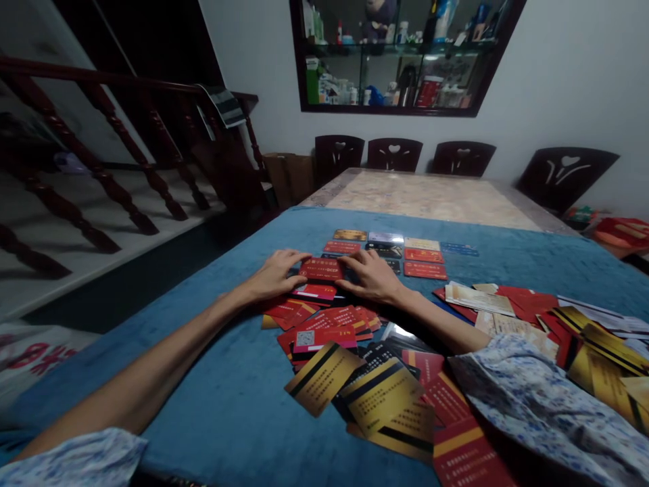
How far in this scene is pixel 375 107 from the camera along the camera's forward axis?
1584 millimetres

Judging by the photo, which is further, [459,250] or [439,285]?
[459,250]

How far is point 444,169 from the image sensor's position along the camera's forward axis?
5.121 feet

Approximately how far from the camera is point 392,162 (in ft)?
5.350

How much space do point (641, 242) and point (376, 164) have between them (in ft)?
6.350

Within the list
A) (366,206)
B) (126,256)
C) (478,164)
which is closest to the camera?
(366,206)

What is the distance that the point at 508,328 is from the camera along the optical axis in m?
0.297

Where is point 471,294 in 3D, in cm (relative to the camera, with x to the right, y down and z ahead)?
(27.0, 12.4, 36.0)

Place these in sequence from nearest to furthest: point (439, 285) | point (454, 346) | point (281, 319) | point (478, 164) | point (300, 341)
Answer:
point (454, 346) → point (300, 341) → point (281, 319) → point (439, 285) → point (478, 164)

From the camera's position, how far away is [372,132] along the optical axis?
157.8cm

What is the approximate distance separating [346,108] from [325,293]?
1.990 meters

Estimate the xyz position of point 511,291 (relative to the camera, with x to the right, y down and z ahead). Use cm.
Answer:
(36.3, 12.5, 37.2)

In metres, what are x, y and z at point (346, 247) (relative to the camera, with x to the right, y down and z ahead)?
(0.056, 0.013, 0.515)

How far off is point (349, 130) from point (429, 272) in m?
1.825

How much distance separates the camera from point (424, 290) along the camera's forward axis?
0.381m

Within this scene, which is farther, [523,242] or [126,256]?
[126,256]

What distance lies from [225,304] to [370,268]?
0.217 metres

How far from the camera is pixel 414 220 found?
2.155 ft

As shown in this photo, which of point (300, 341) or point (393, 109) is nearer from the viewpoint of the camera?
point (300, 341)

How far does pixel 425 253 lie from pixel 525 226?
0.450 metres

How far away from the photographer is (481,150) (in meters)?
1.435

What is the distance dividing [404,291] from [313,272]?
6.54 inches

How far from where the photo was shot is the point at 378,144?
1.585 meters
